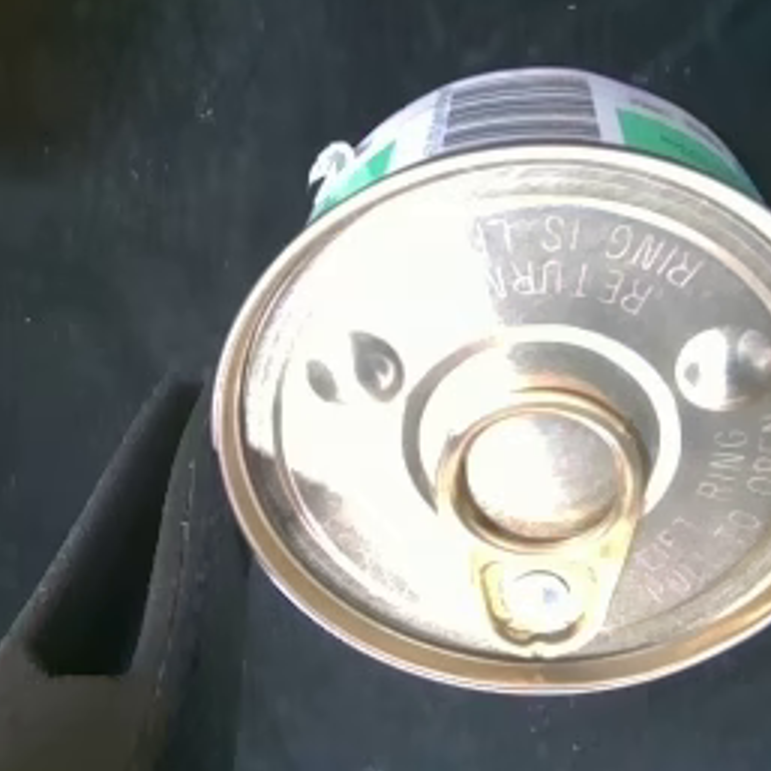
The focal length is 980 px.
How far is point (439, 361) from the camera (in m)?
0.097
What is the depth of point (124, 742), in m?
0.080
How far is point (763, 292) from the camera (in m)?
0.093
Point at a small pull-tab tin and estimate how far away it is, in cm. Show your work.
Pixel: (538, 493)
Edges: (435, 486), (628, 550)
Size in pixels = √((628 - 435)² + (550 - 486)²) = 203 px
Physical size ≈ 2.2 cm
Depth = focal length · physical size / size in pixels = 980 · 2.2 / 203 = 10.6 cm
